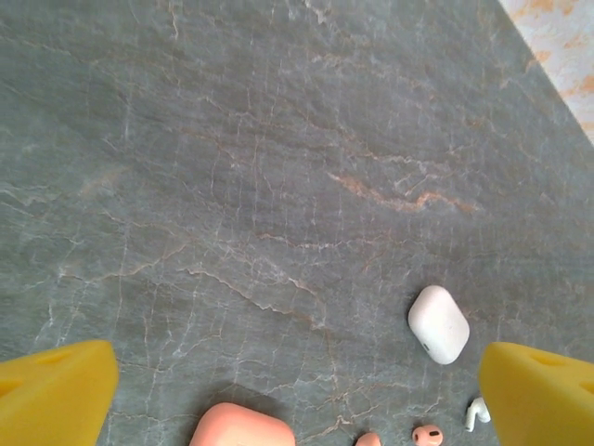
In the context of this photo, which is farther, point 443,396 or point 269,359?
point 443,396

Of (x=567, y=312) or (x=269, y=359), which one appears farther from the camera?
(x=567, y=312)

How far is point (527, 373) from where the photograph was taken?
74 mm

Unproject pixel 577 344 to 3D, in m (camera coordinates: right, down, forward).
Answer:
(0.351, 0.148, 0.445)

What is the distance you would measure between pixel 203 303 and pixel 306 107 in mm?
146

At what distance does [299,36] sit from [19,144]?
0.182m

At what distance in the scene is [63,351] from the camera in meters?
0.081

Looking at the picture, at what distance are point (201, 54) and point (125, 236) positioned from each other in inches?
4.50

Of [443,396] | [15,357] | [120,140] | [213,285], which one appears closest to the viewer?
[15,357]

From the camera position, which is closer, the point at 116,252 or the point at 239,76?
the point at 116,252

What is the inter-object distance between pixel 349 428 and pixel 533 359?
8.10 inches

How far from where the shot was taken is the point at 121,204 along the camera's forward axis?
0.605 feet

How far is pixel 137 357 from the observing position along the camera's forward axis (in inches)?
7.21

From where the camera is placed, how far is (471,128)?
0.356 m

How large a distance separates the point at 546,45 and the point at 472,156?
233 millimetres

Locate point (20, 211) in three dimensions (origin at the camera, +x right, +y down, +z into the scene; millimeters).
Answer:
(-122, -6, 162)

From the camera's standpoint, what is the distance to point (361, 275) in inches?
10.47

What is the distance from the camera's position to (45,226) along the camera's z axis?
16.7 centimetres

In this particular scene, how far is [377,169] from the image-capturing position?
0.928 feet

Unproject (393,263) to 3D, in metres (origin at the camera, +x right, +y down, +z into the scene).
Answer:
(0.078, 0.031, 0.284)

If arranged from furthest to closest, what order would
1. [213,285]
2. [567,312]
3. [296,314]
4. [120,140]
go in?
[567,312], [296,314], [213,285], [120,140]

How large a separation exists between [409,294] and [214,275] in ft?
0.538

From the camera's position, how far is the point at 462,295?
32.9cm
